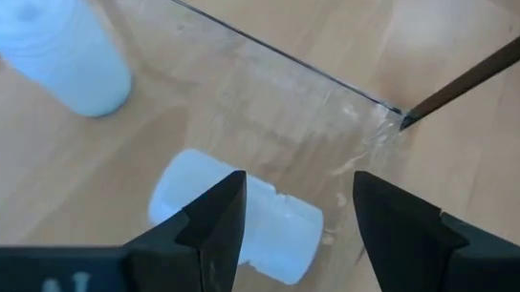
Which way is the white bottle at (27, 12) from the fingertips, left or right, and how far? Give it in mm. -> Roughly 82 millimeters to the left.
